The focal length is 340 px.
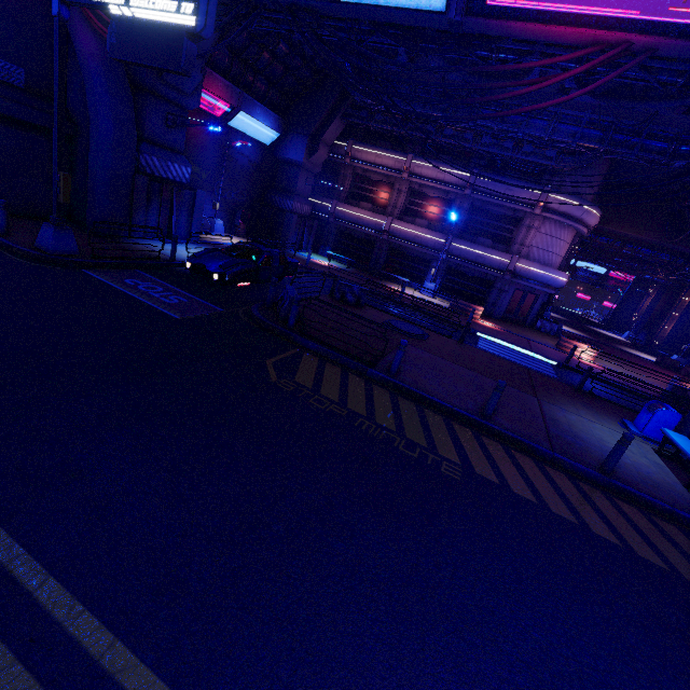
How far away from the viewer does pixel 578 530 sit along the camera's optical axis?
622cm

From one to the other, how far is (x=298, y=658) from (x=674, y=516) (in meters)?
8.80

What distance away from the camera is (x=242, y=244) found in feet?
46.7

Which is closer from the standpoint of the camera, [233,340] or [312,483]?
[312,483]

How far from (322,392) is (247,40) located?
2168 cm

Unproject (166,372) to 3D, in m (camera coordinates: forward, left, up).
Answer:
(7.01, 3.62, -0.56)

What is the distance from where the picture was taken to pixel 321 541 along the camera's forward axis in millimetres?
4480

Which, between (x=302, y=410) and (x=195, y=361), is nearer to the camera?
(x=302, y=410)

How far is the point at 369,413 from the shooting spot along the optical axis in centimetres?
789

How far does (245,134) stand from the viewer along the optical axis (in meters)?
23.9

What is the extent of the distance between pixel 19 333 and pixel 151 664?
6.75 metres

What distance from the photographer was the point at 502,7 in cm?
718

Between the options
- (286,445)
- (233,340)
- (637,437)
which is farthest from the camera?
(637,437)

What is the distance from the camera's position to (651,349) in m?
35.9

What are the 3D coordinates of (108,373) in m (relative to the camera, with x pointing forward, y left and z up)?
(6.41, 4.40, -0.53)

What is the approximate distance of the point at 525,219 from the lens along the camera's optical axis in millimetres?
24391

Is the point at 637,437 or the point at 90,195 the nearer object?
the point at 637,437

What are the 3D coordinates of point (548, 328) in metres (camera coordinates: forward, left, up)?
(27.34, -16.11, 1.32)

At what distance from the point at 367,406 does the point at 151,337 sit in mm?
5342

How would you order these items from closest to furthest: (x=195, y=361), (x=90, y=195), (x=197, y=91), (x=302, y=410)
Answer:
(x=302, y=410) → (x=195, y=361) → (x=90, y=195) → (x=197, y=91)

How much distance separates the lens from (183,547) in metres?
3.90

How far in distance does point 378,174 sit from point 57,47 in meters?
22.3

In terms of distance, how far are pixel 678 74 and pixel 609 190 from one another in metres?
24.1
